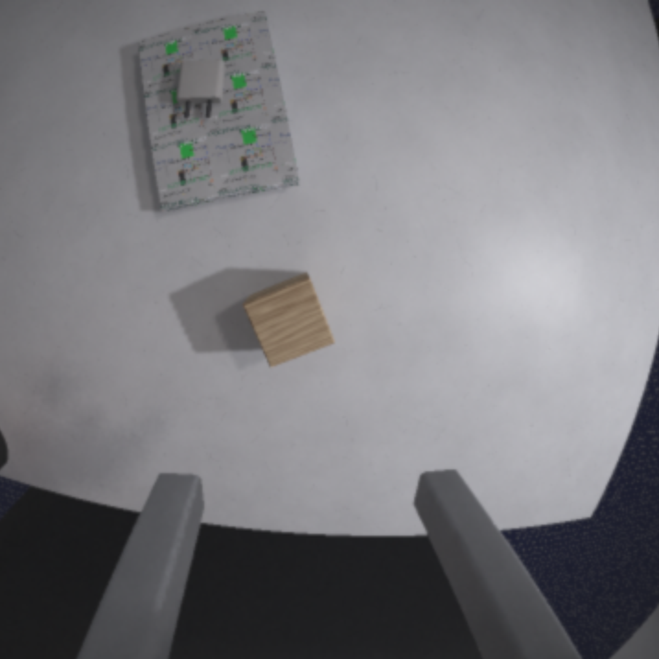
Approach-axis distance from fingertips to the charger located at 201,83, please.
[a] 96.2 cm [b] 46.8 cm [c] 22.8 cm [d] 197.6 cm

c

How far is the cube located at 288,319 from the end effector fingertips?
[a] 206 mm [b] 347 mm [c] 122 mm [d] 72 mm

a

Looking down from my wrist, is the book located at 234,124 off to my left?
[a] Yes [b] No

a

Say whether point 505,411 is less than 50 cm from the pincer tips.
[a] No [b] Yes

b

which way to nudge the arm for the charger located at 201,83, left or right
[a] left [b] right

a

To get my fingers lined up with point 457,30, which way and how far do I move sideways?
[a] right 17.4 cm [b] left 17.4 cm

a

